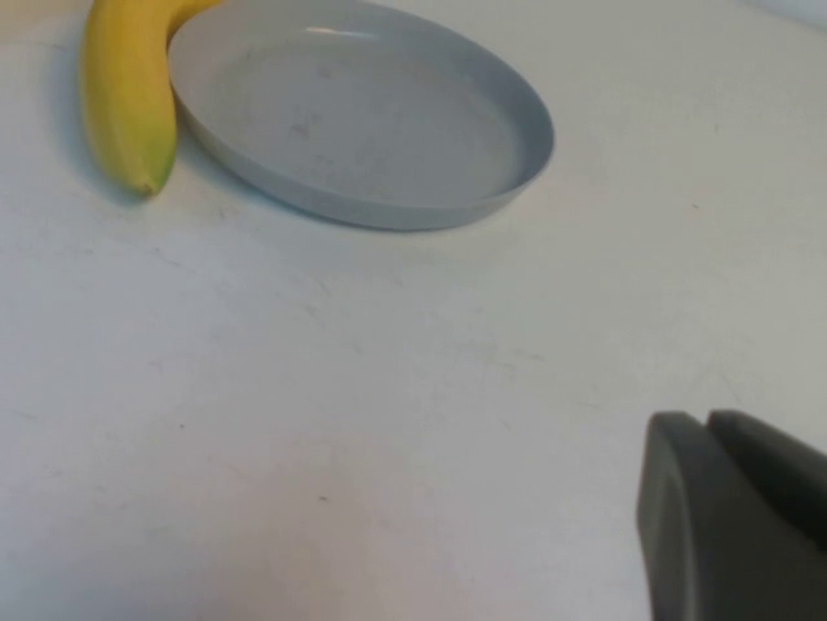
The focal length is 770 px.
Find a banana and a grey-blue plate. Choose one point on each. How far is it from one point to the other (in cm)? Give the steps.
Banana: pixel (127, 102), depth ≈ 28.1 cm
Grey-blue plate: pixel (366, 115), depth ≈ 35.8 cm
Gap in the image plane ≈ 8.4 cm
Depth gap = 35.8 − 28.1 = 7.7 cm
Straight-line distance = √(gap in the image plane² + depth gap²) = √(8.4² + 7.7²) = 11.4 cm
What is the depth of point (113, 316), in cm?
24.5
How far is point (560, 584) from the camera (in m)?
0.221
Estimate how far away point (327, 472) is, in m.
0.226
